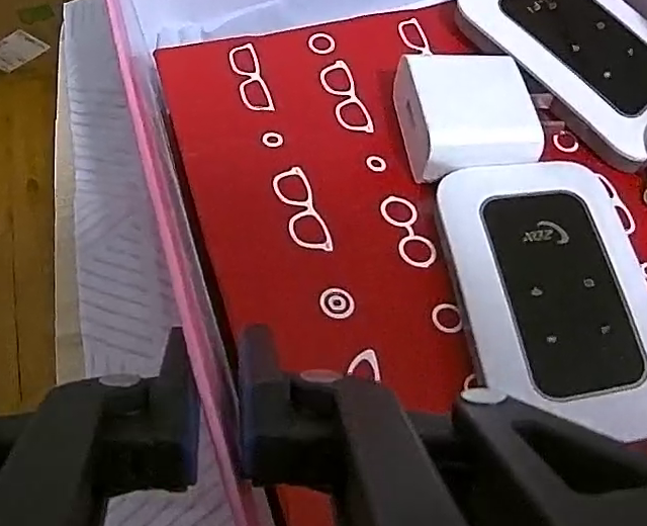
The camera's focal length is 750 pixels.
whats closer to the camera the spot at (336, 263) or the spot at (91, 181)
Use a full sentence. Between the spot at (91, 181) and the spot at (336, 263), the nearer to the camera turns out to be the spot at (336, 263).
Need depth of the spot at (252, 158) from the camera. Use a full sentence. The distance between the lens and the spot at (252, 158) is 24.2 cm.
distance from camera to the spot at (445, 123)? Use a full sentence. From the lens, the spot at (445, 123) is about 23.4 cm away.
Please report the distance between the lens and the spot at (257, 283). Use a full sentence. The spot at (257, 283) lies at roughly 21.7 cm from the camera.
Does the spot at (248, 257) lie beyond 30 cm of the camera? no
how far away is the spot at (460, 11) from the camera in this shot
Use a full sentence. Seen from the camera, the spot at (460, 11) lies at a depth of 27.4 cm.
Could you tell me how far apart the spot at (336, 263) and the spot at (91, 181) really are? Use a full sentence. Measured point to point, the spot at (336, 263) and the spot at (91, 181) are 11.1 cm apart.
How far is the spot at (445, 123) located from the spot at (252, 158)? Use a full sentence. Taking depth into account, the spot at (445, 123) and the spot at (252, 158) are 6.2 cm apart.
